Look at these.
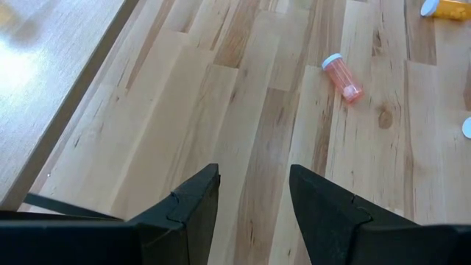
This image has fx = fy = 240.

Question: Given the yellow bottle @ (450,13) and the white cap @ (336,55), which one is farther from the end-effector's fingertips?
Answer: the yellow bottle

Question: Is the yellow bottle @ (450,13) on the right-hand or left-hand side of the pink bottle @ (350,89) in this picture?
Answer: right

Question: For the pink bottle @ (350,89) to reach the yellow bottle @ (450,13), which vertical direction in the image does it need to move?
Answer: up

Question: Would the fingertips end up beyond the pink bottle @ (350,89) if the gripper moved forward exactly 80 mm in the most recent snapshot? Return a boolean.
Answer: false

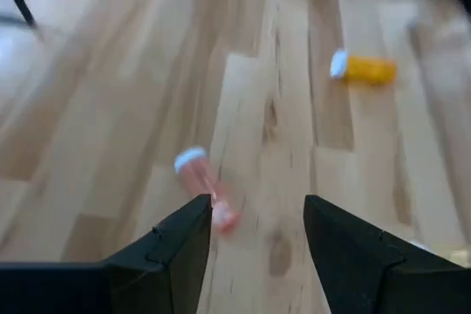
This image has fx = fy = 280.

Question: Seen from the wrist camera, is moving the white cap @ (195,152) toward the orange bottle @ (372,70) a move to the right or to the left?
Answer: right

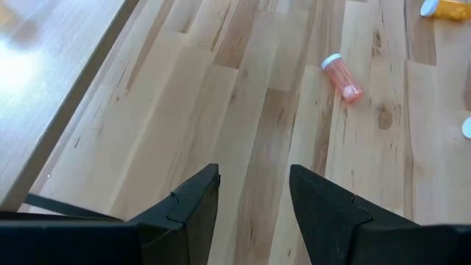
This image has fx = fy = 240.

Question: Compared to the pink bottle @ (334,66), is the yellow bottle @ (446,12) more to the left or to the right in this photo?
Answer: right

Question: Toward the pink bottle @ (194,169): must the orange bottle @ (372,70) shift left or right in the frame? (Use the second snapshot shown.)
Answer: left

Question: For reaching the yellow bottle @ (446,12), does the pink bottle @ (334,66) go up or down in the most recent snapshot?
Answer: up

